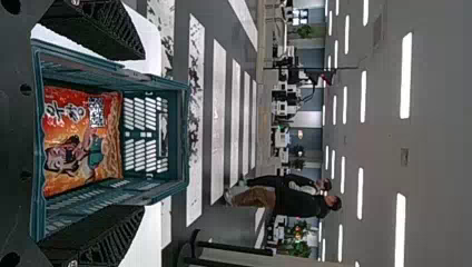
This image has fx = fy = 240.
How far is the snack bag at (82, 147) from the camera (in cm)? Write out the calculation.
Physical size ≈ 14.7 cm
Endpoints: (82, 92), (82, 185)
Size in pixels = 185 − 92 = 93 px
Depth = focal length × physical size / size in pixels = 240 × 14.7 / 93 = 37.9 cm
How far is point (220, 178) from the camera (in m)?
3.69
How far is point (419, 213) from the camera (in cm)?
315.0
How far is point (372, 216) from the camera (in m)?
5.06
